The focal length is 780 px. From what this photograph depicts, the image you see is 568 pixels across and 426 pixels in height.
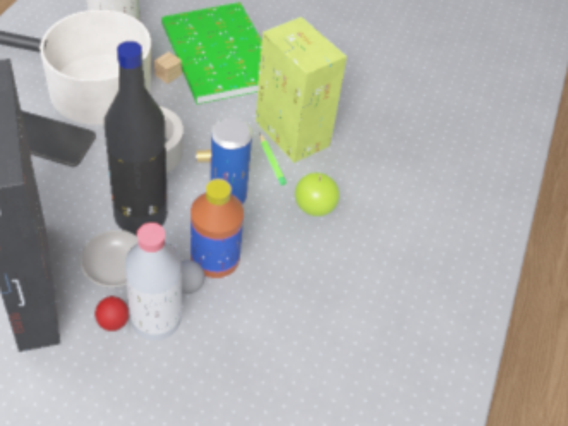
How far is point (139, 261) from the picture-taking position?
0.87 m

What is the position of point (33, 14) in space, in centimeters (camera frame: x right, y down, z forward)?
(-44.8, -35.4, 133.5)

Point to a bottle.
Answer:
(136, 146)

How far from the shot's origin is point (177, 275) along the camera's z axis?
89.7 centimetres

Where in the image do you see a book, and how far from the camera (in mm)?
[217,50], 1288 mm

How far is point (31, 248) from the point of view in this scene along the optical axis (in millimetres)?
792

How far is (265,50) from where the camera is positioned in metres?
1.10

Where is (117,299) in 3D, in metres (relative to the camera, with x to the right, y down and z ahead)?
(-0.203, 0.106, 0.955)

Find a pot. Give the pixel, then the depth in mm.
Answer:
(74,55), 1253 mm

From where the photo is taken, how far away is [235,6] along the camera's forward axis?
1.37 m

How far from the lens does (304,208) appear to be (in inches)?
42.83

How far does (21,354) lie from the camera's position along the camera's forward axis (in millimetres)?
940

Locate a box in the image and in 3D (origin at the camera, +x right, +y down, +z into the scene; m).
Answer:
(9, 203), at (-0.263, -0.007, 0.729)

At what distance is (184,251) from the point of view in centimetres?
105.6
